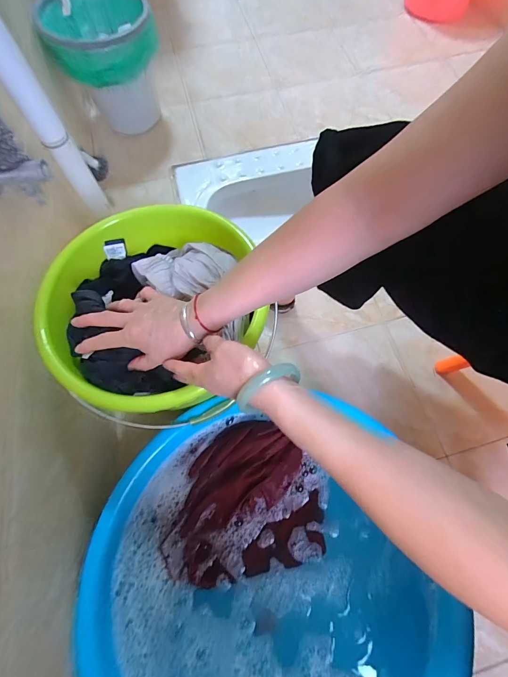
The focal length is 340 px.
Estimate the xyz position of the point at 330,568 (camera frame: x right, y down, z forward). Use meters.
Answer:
(0.110, 0.320, 0.484)

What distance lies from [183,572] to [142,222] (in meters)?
0.515

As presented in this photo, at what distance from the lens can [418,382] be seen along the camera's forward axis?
0.695 metres

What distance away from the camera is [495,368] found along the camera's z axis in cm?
46.8

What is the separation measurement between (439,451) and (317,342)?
1.043 feet

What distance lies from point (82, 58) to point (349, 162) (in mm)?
758

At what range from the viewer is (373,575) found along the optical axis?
47.1 cm

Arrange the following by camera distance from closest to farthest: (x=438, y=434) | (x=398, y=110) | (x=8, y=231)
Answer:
1. (x=8, y=231)
2. (x=438, y=434)
3. (x=398, y=110)

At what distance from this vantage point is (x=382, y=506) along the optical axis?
0.774 ft

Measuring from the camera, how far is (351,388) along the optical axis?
26.96 inches

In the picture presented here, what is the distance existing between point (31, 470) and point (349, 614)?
0.454 metres

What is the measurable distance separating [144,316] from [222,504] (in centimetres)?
29.8

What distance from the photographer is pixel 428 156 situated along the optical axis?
0.744 feet

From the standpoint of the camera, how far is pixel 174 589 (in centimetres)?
48.8

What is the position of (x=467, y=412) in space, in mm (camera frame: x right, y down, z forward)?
(427, 145, 655)

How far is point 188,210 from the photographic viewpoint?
514 mm

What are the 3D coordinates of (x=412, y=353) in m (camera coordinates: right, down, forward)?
(0.349, 0.029, 0.715)

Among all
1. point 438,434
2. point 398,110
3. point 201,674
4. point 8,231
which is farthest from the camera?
point 398,110

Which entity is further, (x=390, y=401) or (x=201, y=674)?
(x=390, y=401)

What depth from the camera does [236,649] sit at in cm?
46.0

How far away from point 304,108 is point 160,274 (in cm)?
87.1
